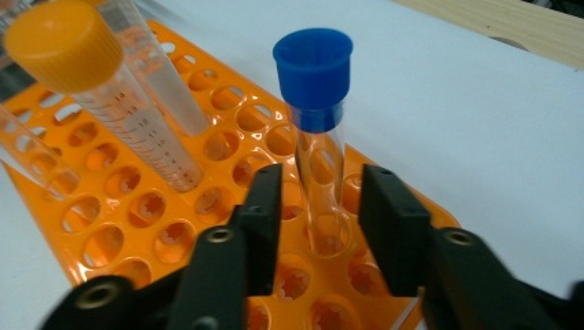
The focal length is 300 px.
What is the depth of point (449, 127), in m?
0.195
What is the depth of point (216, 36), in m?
0.273
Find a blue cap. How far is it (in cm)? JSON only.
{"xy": [313, 68], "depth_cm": 5.7}
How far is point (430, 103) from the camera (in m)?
0.206
